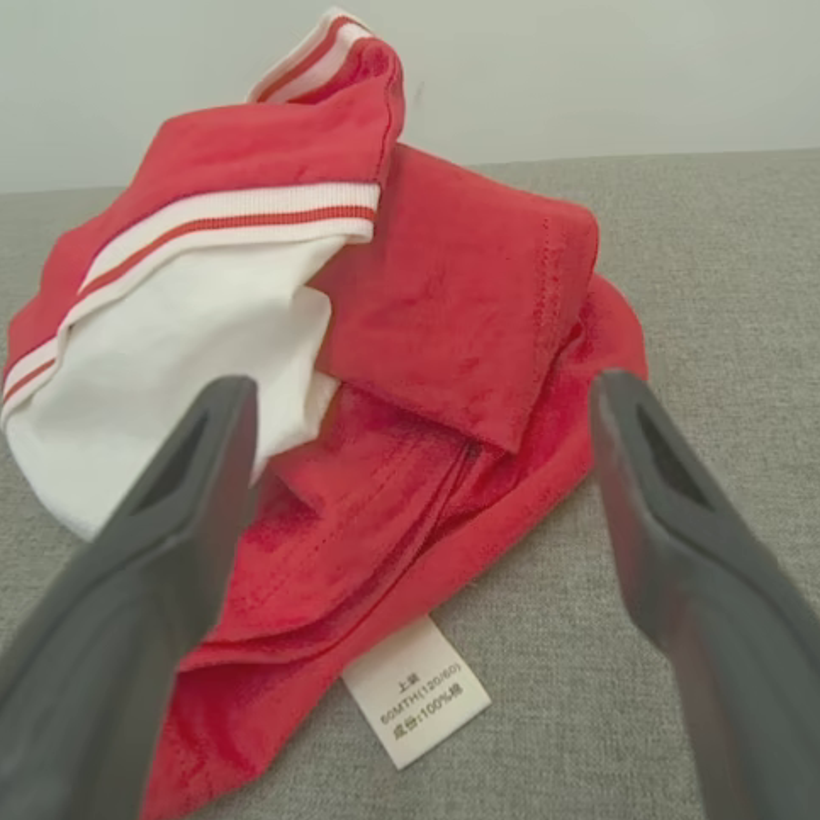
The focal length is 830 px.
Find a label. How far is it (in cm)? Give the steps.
Pixel: (420, 691)
Edges: (380, 644), (447, 738)
Apparent size = √((447 − 380)² + (738 − 644)²) = 115 px
Physical size ≈ 2.7 cm
Distance = focal length × physical size / apparent size = 830 × 2.7 / 115 = 19.5 cm
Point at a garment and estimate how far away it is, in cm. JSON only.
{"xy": [452, 296], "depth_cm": 21.9}
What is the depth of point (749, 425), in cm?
24.9
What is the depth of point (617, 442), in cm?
9.6
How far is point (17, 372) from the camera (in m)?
0.250
